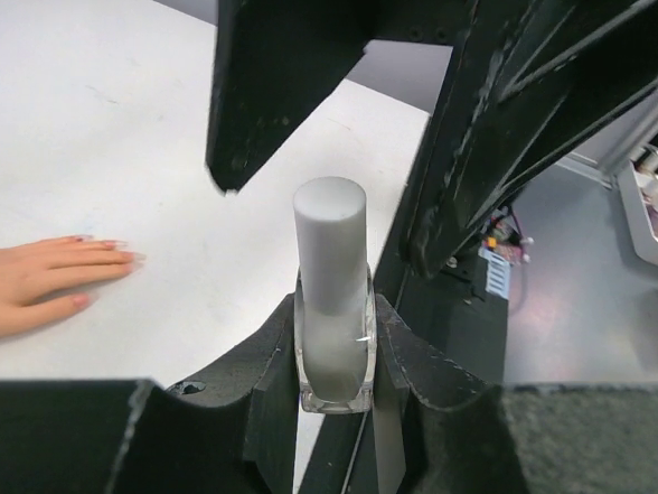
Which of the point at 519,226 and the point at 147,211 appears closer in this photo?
the point at 147,211

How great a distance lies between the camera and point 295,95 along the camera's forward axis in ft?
0.430

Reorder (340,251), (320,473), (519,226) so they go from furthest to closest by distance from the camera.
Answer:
(519,226) → (320,473) → (340,251)

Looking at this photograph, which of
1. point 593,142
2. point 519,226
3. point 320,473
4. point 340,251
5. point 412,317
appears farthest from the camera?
point 593,142

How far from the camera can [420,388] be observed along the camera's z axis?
2.98 inches

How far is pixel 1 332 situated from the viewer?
0.367 metres

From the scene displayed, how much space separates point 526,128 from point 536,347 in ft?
1.549

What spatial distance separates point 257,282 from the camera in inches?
18.66

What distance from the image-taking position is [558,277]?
585 mm

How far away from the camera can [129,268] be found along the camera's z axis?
1.461 ft

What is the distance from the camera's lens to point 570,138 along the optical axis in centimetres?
10.4

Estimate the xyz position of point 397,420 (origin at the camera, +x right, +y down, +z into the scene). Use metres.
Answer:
(0.012, 0.030, 0.074)

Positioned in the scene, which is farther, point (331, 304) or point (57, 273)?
point (57, 273)

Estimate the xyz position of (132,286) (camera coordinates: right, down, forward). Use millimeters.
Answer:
(-194, 39, 438)

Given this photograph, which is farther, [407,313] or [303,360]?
[407,313]

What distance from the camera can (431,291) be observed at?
0.514 meters

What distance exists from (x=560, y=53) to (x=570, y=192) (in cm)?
72.7

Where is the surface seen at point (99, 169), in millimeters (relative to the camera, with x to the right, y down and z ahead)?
(-270, -91, 522)

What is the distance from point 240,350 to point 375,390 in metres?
0.038

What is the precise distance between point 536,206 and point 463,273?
228 mm

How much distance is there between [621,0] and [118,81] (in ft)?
2.225

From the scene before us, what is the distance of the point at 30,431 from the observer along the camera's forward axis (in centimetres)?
3.2

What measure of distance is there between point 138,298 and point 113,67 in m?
0.401
